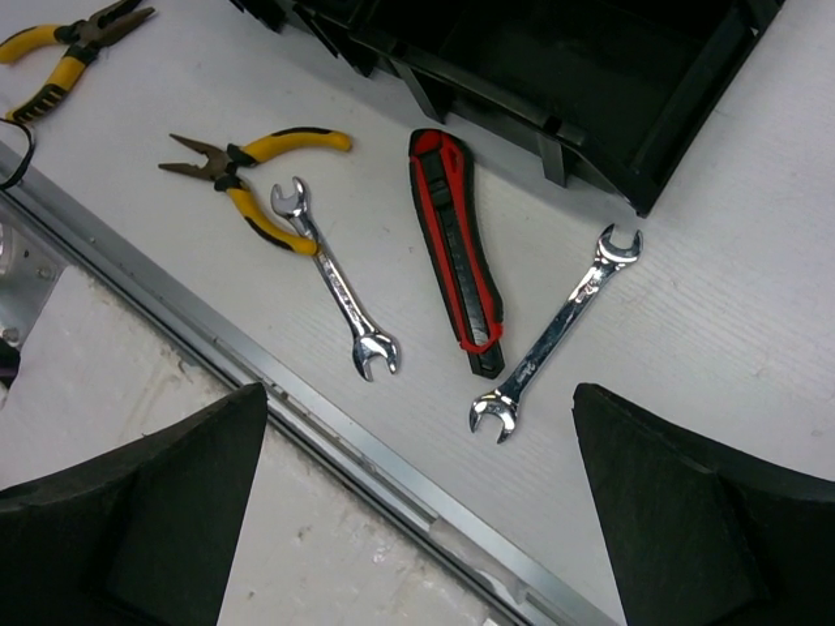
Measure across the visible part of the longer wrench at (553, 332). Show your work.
Physical span ≈ 12.1 cm
Edge pixels: (494, 415), (616, 246)
Span in the image = √((616 - 494)² + (415 - 246)²) = 208 px
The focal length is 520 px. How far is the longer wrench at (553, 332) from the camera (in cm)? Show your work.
Distance = focal length × physical span / span in the image = 520 × 12.1 / 208 = 30.2 cm
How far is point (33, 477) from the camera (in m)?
0.41
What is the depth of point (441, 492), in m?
0.32
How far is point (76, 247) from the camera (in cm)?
41.3
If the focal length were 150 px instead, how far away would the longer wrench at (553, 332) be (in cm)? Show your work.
Distance = focal length × physical span / span in the image = 150 × 12.1 / 208 = 8.7 cm
